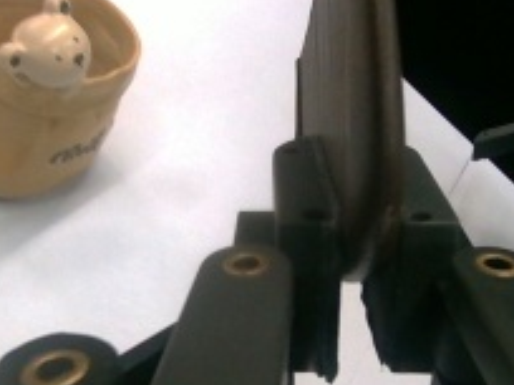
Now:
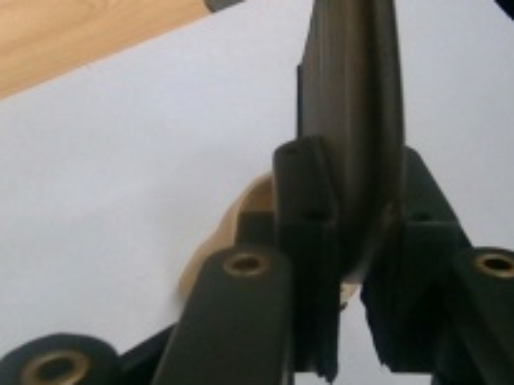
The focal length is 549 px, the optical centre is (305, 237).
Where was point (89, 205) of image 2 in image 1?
out of view
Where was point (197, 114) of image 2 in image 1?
out of view
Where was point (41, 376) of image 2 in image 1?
on the gripper
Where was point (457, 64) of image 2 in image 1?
out of view
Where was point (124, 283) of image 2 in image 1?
out of view
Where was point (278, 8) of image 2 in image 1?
out of view
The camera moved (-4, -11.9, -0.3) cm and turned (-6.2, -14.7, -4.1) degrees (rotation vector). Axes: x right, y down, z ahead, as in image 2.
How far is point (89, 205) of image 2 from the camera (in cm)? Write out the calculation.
Match in image 1: out of view, so can't triangulate
Estimated depth: about 29.0 cm
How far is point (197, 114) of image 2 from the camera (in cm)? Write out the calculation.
Match in image 1: out of view, so can't triangulate
Estimated depth: about 34.2 cm
